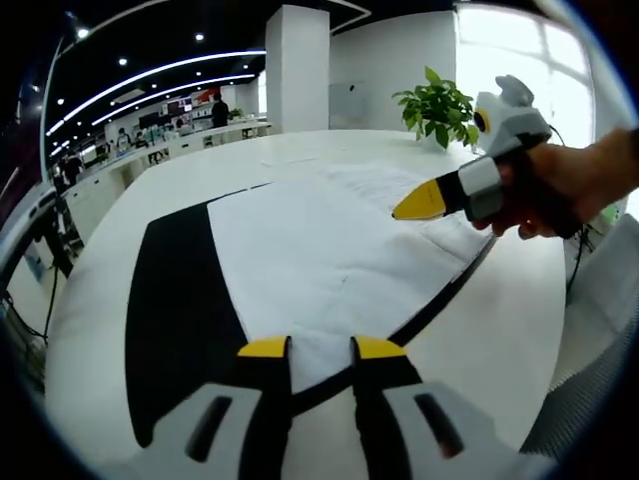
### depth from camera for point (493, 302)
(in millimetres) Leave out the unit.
135

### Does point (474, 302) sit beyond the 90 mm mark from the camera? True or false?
True

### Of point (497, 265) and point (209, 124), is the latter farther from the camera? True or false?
True

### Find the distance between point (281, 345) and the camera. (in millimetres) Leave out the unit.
95

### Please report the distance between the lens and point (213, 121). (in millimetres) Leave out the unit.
3343

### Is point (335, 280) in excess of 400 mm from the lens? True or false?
False

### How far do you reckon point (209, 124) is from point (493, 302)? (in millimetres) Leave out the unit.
4740

